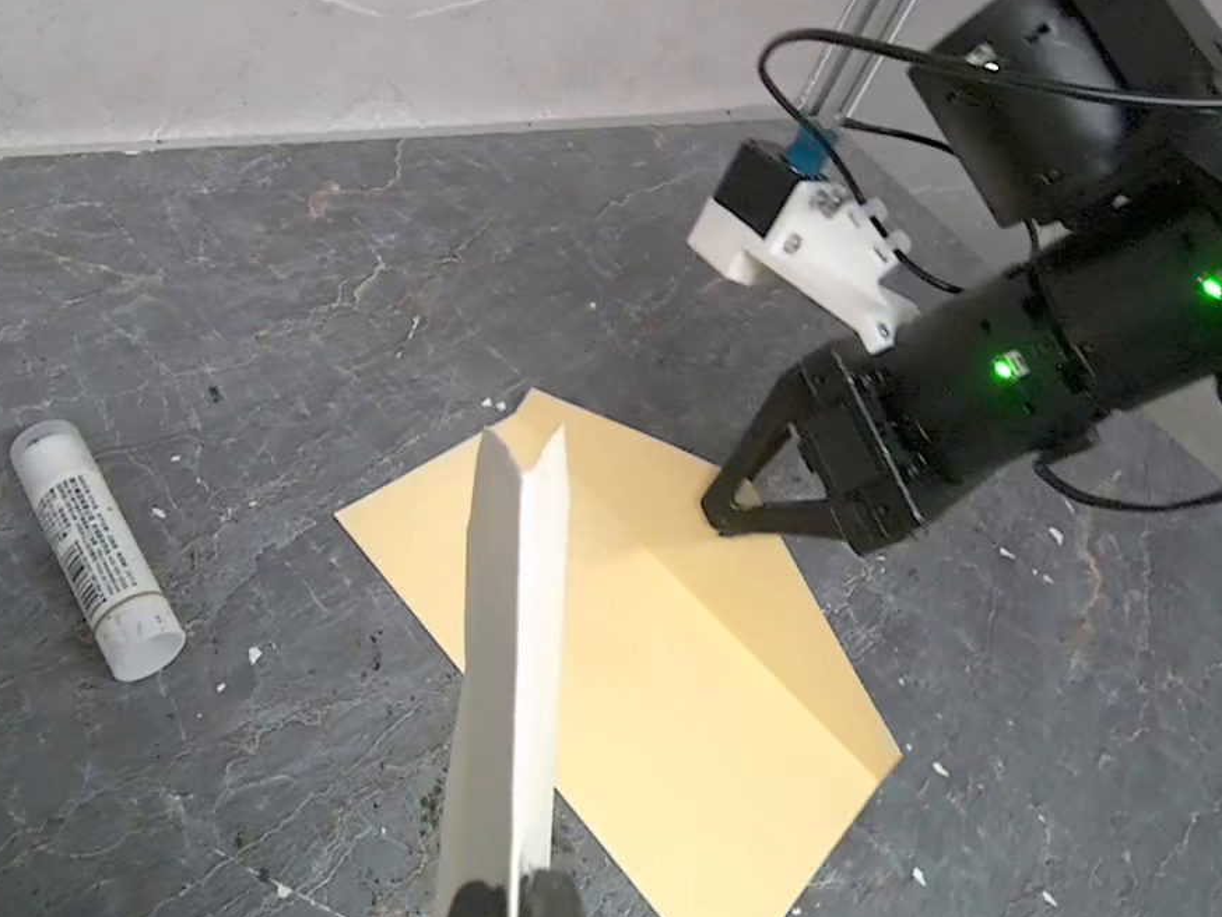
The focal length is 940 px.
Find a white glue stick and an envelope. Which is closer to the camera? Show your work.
White glue stick: pixel (84, 526), depth ≈ 32.9 cm
Envelope: pixel (727, 752), depth ≈ 37.4 cm
Compare the depths: 32.9 < 37.4
Answer: white glue stick
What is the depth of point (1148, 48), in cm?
25.9
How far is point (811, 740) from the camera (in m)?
0.390
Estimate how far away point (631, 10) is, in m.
0.669
